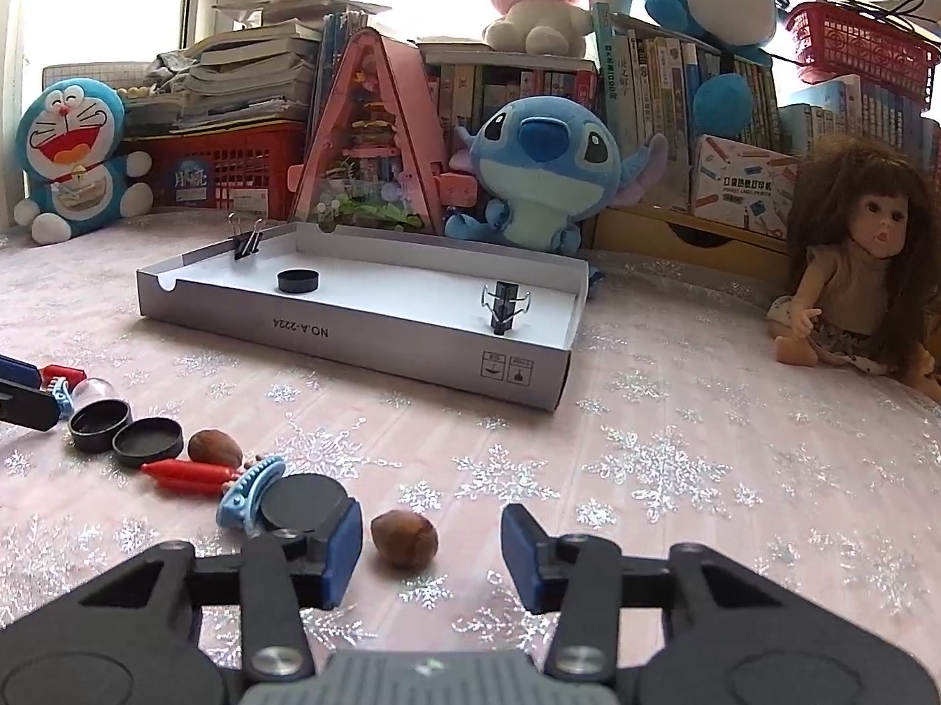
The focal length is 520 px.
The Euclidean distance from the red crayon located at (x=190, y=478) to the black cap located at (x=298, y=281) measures 24 cm.
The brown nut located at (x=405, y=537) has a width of 2 cm.
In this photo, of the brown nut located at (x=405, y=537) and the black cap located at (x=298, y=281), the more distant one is the black cap.
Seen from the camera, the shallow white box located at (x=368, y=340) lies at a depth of 29 cm.
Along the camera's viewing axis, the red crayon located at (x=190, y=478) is 19 cm out.
